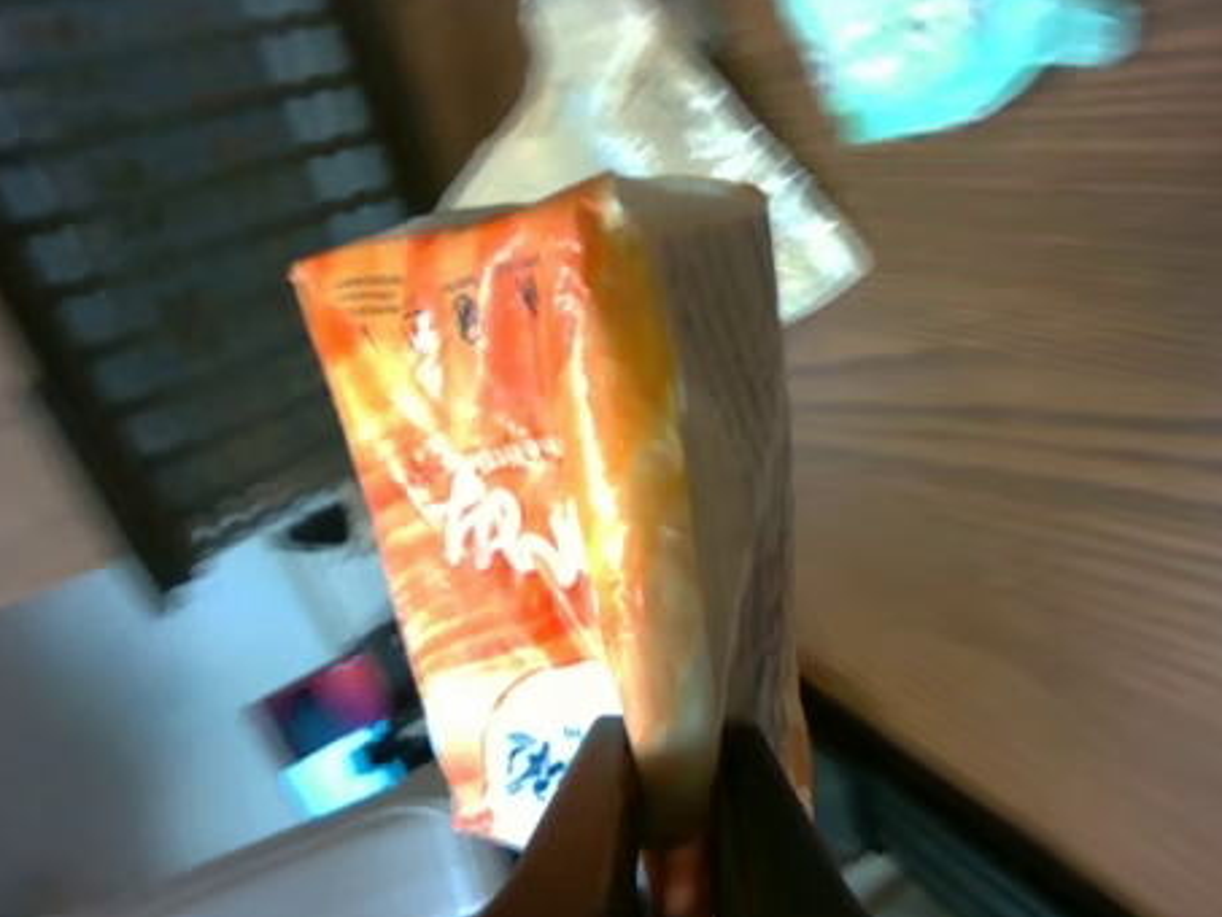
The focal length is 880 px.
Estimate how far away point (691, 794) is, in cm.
8.2
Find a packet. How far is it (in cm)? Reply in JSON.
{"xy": [562, 279], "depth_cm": 8.0}
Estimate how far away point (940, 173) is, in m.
0.239
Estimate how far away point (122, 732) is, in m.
2.827
